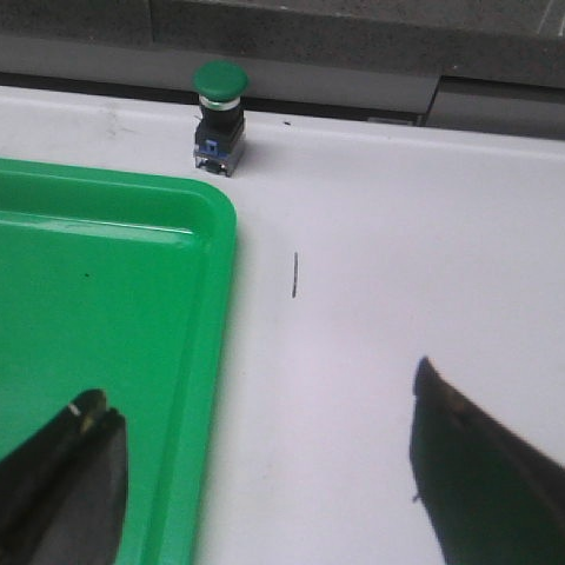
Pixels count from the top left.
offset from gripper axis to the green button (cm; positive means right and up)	-2.6, 5.1
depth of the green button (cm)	39.4
